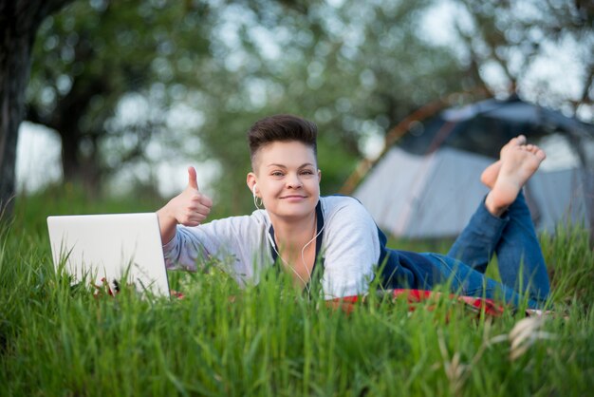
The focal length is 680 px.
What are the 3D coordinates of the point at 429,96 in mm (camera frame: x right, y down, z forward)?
(3675, -2832, 18812)

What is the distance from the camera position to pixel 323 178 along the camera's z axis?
15.0 metres

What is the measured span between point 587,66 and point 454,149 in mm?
2674

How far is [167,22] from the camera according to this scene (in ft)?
35.9

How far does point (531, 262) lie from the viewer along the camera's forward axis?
3.26 m

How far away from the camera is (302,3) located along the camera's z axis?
30.1 feet

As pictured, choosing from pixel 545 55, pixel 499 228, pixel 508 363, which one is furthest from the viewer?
pixel 545 55

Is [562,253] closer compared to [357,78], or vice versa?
[562,253]

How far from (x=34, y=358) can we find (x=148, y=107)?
13360 mm

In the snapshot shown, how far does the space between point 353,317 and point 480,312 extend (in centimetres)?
51

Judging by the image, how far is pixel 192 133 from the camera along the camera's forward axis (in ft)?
60.4

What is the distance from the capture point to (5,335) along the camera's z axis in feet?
7.70

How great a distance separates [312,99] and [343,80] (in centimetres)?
96

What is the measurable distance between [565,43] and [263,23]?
4709mm

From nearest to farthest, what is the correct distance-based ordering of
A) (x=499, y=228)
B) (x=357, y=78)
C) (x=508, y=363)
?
(x=508, y=363), (x=499, y=228), (x=357, y=78)

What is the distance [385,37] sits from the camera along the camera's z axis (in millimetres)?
18578

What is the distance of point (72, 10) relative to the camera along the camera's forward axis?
11.2 metres

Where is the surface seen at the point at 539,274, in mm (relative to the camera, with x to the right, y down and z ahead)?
(1142, 360, 3191)

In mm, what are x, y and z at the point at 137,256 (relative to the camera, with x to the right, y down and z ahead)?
(-547, 200, 2320)

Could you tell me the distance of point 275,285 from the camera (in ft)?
6.64

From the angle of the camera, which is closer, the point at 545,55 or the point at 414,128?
the point at 414,128

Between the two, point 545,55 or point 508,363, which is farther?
point 545,55

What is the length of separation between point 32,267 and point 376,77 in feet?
54.0
